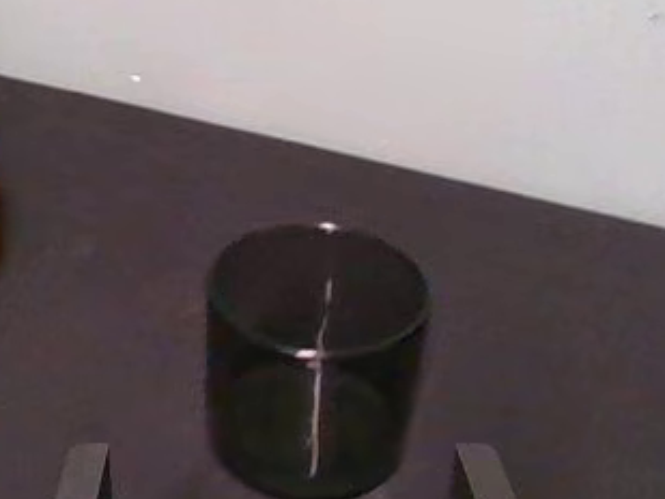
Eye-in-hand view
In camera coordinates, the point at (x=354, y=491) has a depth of 10.0 inches.
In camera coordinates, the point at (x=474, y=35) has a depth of 16.0 inches.
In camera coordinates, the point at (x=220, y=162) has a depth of 17.3 inches.
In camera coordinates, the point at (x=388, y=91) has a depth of 17.2 inches.
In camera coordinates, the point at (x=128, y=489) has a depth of 10.1 inches.
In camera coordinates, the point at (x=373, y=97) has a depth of 17.3 inches.
